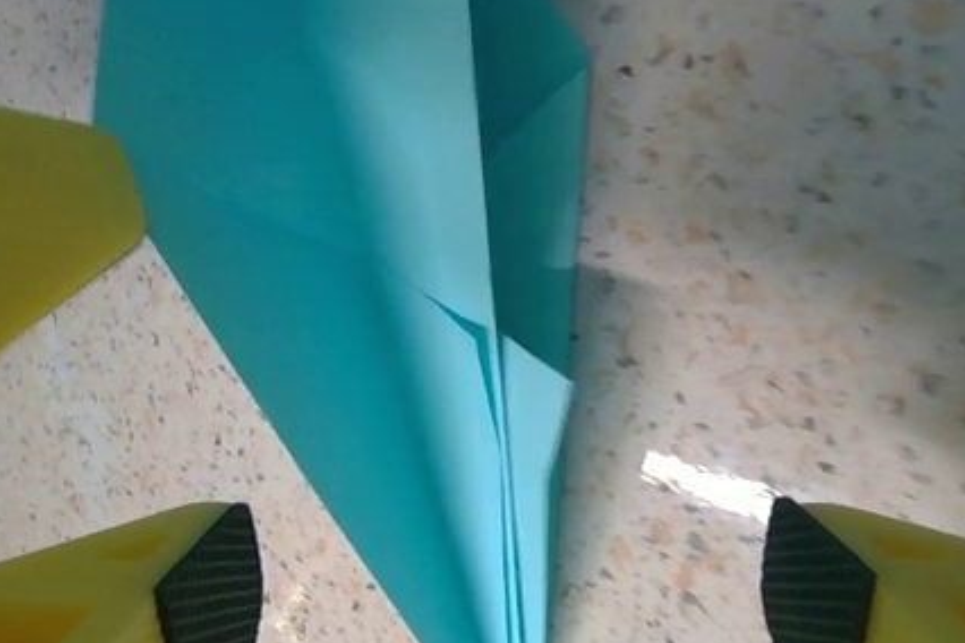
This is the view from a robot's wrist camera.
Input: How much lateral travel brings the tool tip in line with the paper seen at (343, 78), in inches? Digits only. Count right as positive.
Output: -1.1
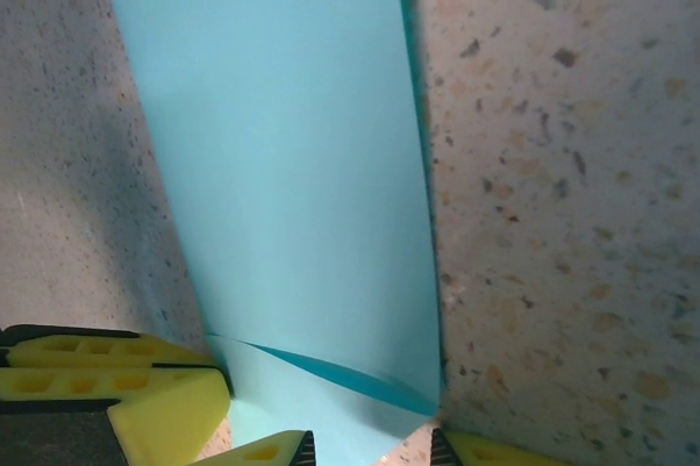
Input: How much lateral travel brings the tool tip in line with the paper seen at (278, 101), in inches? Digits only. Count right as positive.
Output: -0.8
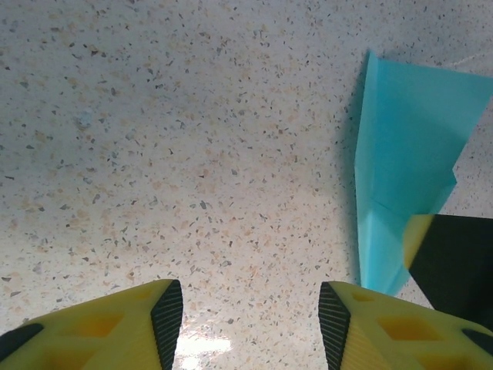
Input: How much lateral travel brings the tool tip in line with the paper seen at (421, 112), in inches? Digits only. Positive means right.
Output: 4.9
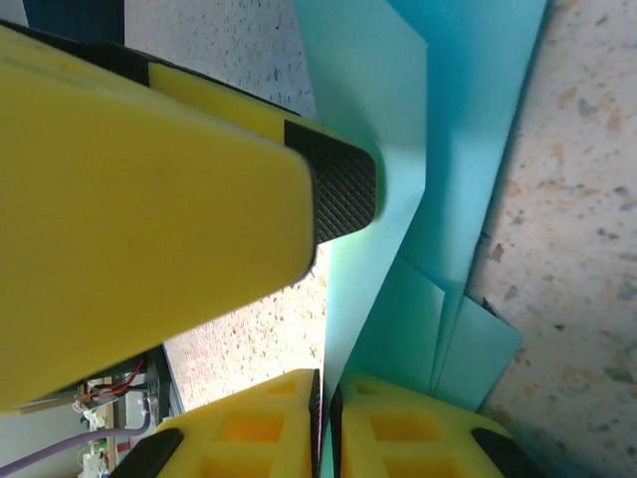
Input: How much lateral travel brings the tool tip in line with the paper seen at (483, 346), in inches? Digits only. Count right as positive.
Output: 1.1
